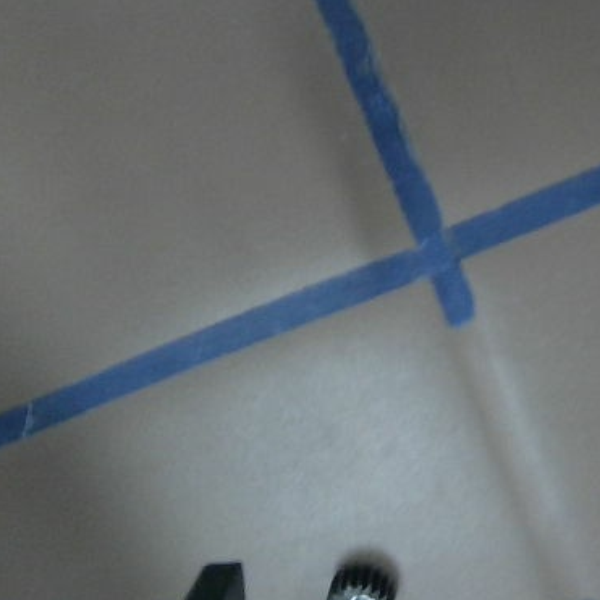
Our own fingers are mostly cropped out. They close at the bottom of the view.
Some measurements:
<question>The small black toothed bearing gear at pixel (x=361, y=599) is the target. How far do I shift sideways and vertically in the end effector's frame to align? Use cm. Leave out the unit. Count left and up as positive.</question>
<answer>(2.9, -4.5)</answer>
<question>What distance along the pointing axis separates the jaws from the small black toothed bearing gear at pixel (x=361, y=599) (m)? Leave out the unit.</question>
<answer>0.078</answer>
